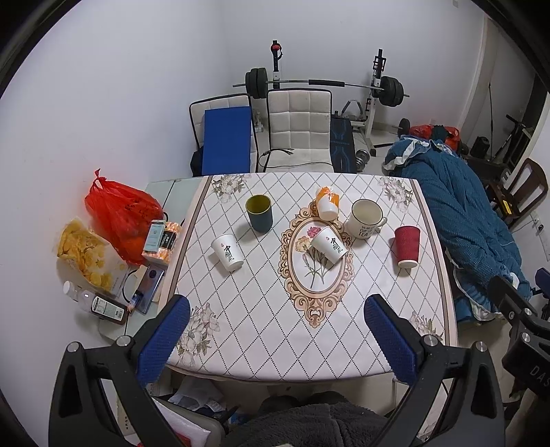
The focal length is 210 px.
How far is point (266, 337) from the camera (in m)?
0.475
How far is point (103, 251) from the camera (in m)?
0.476
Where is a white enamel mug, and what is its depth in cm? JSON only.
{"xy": [367, 218], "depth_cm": 54.2}
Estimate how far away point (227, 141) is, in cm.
113.0
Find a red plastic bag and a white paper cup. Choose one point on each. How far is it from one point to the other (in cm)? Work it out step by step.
Red plastic bag: at (123, 211), depth ~ 53.4 cm
White paper cup: at (224, 246), depth ~ 55.1 cm
Offset in the image plane ~ 35.6 cm
Depth offset = 55.1 - 53.4 = 1.7 cm
Straight-line distance = sqrt(offset in the image plane**2 + depth offset**2) = sqrt(35.6**2 + 1.7**2) = 35.6 cm
